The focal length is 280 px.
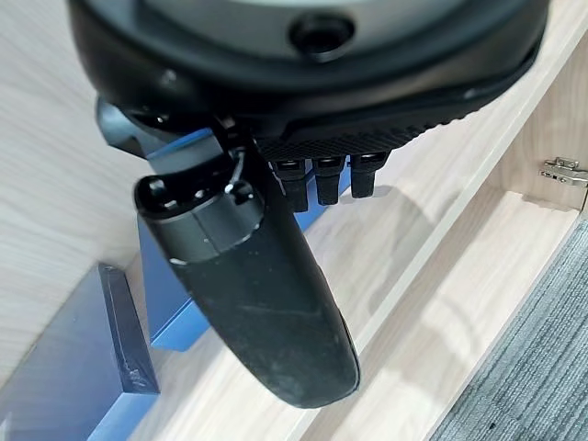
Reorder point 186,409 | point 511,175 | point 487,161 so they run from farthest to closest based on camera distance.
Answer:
point 511,175, point 186,409, point 487,161

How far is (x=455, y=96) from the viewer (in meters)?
0.050

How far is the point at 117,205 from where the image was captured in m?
0.334

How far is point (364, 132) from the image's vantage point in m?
0.063

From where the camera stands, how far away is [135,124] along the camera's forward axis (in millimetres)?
55

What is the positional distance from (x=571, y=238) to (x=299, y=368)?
50.7cm

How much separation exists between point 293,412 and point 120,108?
16.6 centimetres

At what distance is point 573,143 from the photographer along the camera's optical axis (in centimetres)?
31.4

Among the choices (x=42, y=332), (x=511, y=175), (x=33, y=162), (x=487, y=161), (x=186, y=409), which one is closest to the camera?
(x=487, y=161)

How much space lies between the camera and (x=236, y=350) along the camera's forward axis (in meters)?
0.069

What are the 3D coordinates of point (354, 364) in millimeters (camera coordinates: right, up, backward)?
(19, -42, -87)

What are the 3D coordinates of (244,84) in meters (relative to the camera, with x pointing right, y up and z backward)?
(-0.008, 0.025, -0.047)

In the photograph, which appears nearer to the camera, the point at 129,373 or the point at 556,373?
the point at 129,373

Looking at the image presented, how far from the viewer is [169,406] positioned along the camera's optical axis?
0.210 m

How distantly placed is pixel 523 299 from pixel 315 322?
46.5 centimetres

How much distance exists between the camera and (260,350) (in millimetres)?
68

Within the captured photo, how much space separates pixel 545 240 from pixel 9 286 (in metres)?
0.701

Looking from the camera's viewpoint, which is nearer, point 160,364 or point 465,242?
point 160,364

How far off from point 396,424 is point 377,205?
0.392m

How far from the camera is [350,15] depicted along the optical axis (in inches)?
1.65

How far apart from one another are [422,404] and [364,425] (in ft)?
0.321

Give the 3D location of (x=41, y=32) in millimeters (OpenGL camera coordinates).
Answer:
(-228, 179, -242)

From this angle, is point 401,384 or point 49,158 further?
point 401,384
